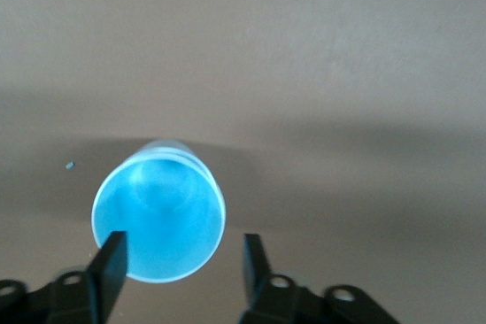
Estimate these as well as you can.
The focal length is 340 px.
Measured from the fingertips, the blue cup at (161, 196) is 13.9 cm away.
